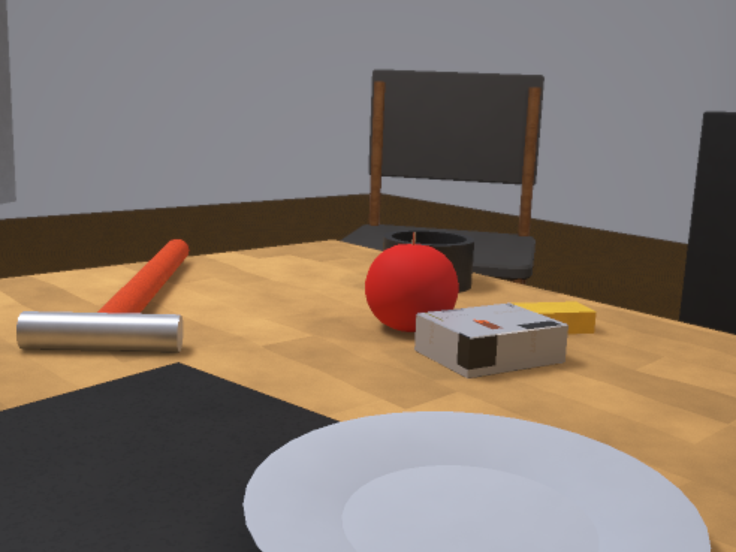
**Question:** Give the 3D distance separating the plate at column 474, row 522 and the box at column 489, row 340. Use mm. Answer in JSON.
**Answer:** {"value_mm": 212}

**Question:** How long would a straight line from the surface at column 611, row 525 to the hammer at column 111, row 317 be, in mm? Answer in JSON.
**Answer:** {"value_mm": 372}

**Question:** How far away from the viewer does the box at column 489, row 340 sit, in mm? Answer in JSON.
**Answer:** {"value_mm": 561}

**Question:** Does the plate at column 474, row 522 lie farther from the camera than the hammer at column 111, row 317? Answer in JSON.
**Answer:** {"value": false}

